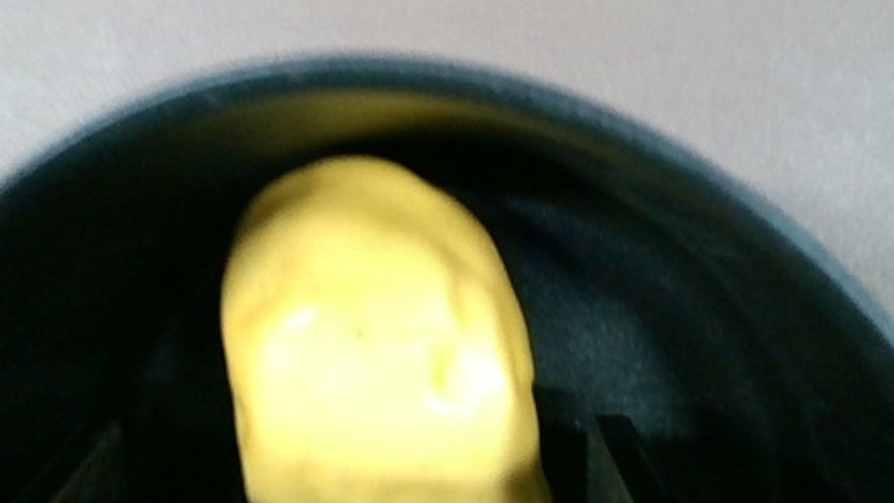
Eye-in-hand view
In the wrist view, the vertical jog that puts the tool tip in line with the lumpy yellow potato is three centimetres up.
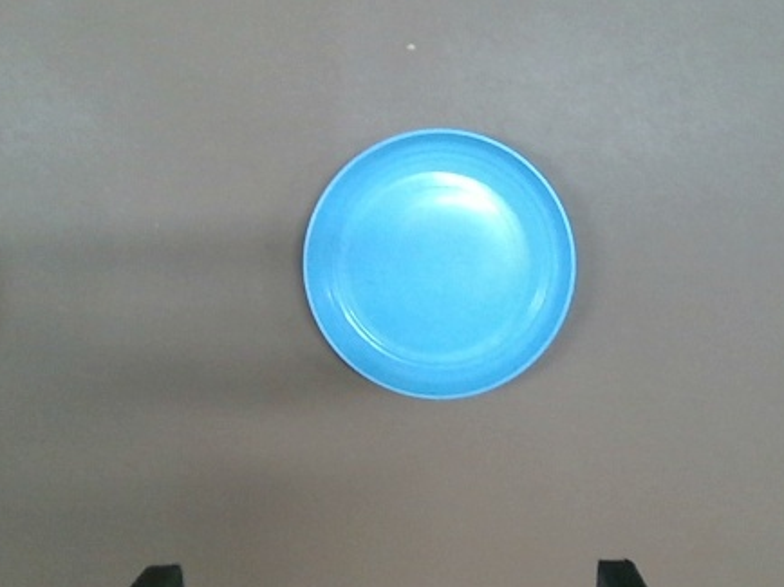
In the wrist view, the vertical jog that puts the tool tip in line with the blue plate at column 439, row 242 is seven centimetres up.
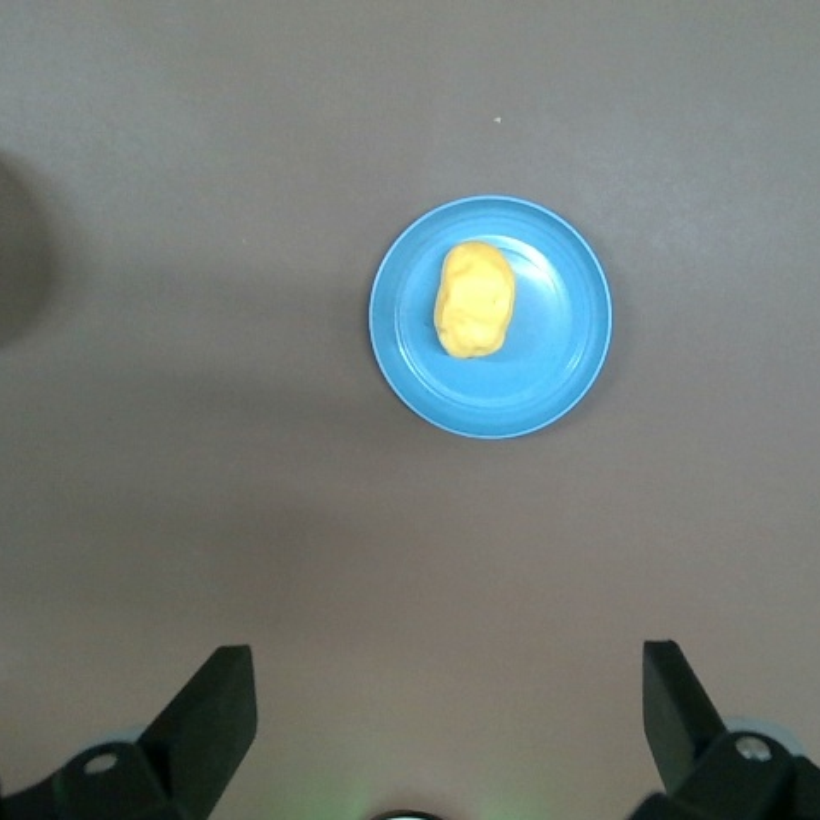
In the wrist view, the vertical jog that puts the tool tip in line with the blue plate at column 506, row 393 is three centimetres up.
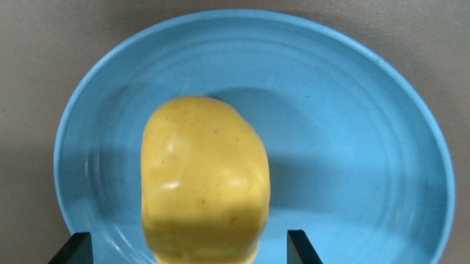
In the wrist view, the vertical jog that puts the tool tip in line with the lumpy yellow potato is four centimetres up.
